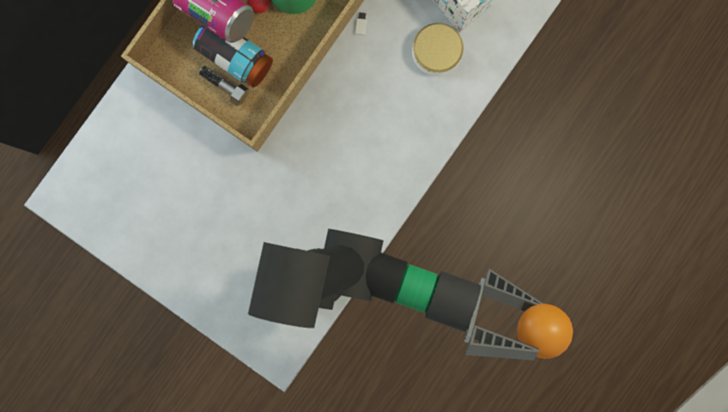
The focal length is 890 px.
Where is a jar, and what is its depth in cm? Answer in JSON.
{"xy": [233, 56], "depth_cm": 146.1}
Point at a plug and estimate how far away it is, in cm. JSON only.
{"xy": [360, 24], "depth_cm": 152.4}
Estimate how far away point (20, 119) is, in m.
2.110
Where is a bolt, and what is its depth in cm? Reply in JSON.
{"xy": [225, 86], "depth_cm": 149.6}
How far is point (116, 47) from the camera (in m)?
2.350
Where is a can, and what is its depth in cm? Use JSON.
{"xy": [437, 49], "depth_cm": 149.4}
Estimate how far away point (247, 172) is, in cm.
151.6
